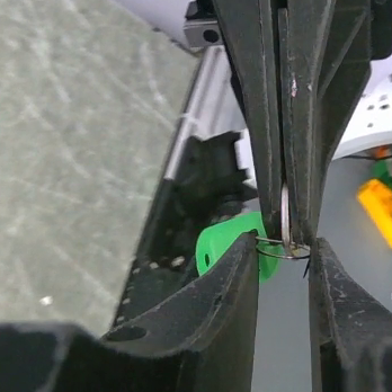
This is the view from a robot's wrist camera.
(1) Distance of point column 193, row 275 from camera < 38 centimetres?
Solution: no
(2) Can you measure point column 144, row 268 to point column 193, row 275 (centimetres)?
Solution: 6.3 centimetres
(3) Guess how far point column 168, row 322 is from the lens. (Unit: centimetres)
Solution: 8.4 centimetres
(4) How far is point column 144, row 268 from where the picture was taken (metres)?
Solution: 0.617 metres
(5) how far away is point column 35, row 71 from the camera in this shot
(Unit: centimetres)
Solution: 64.0 centimetres
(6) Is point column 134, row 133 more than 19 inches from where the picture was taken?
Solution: yes
